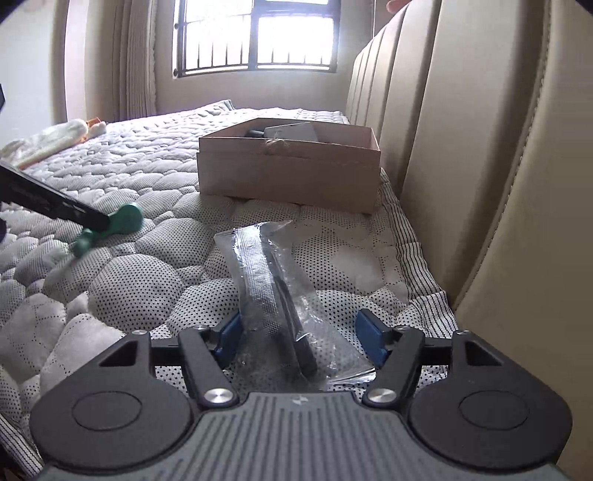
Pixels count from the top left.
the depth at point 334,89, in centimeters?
190.6 centimeters

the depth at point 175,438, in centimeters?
3.9 centimeters

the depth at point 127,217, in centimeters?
21.9 centimeters

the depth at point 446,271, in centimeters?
17.9 centimeters

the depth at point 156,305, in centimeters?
15.7 centimeters

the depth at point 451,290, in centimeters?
17.1 centimeters

